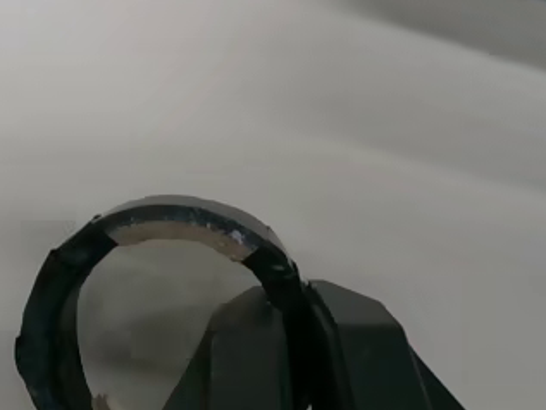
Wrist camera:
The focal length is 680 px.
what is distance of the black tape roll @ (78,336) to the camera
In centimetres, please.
10.4 cm
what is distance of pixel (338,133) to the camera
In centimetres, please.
11.0 cm
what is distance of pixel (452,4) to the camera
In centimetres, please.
11.2 cm
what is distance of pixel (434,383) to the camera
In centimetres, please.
7.2 cm
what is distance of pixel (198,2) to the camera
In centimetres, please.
10.9 cm
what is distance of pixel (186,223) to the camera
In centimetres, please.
9.2 cm
